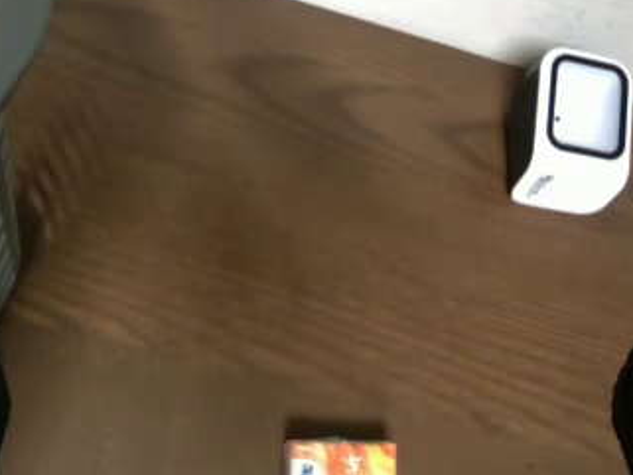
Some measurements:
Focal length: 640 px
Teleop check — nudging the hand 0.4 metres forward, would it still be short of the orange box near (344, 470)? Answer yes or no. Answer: No
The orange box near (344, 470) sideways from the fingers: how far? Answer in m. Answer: Centering the tool tip on the orange box near (344, 470) calls for a sideways translation of 0.024 metres to the right.
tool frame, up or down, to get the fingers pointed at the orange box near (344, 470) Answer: In the gripper's own frame, the vertical direction toward the orange box near (344, 470) is down.
